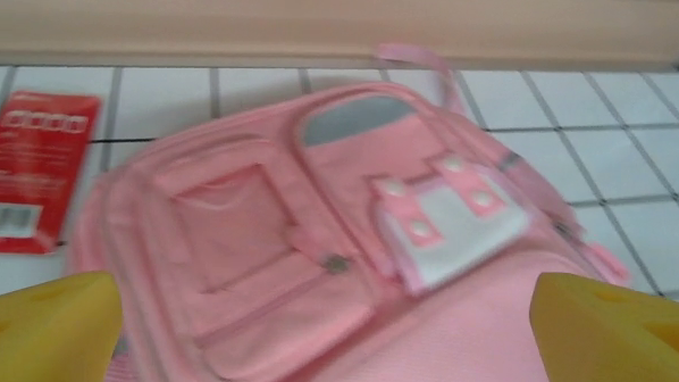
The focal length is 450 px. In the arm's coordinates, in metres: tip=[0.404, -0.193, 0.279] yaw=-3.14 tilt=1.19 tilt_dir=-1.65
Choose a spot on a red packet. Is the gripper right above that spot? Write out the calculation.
Red packet: at (26, 167)
Going straight down, the gripper lands: below the image
Error right in the image ≈ -0.206 m
Error up in the image ≈ 0.187 m
Image right, in the arm's axes = (cos(yaw), sin(yaw)) = (cos(-3.14), sin(-3.14)) = (-1.000, -0.002)
Image up, in the arm's axes = (-sin(yaw), cos(yaw)) = (0.002, -1.000)
Move = error right × image right + error up × image up = -0.206 × (-1.000, -0.002) + 0.187 × (0.002, -1.000) = (0.206, -0.187) m
Target = tip + move = (0.404, -0.193) + (0.206, -0.187) = (0.610, -0.380) m
Length of the move = √(0.206² + (-0.187)²) = 0.278 m
Lined up (within 0.02 m)? 0.278 ≥ 0.02, so no
